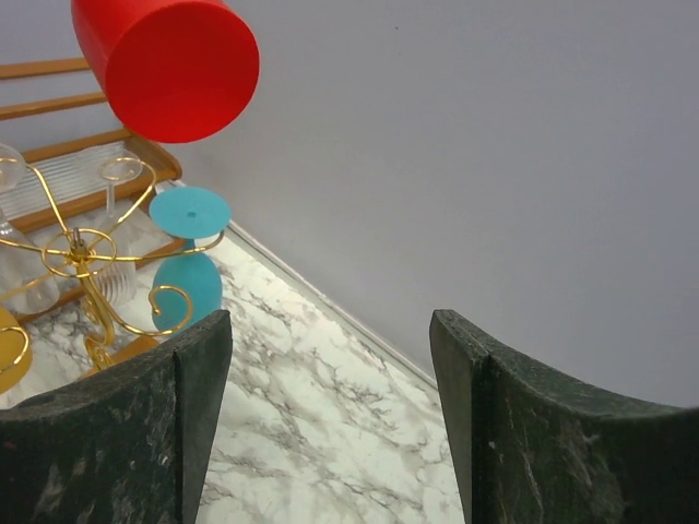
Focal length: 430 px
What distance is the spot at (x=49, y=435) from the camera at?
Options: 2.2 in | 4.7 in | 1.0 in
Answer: 2.2 in
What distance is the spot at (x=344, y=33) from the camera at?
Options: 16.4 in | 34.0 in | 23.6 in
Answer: 23.6 in
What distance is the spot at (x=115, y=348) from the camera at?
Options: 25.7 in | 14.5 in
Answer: 25.7 in
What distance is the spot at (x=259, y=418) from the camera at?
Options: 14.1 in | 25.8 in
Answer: 25.8 in
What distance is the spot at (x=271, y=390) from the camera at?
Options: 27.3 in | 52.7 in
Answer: 27.3 in
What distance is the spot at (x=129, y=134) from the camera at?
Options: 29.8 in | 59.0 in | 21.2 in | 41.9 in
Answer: 29.8 in
